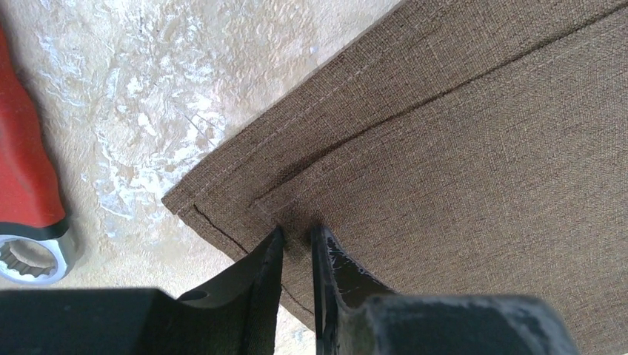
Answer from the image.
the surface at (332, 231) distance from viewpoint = 0.15m.
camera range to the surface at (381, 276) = 0.17m.
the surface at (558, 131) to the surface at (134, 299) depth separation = 0.11m.
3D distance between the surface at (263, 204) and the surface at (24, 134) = 0.09m.
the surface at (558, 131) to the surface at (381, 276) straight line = 0.11m.
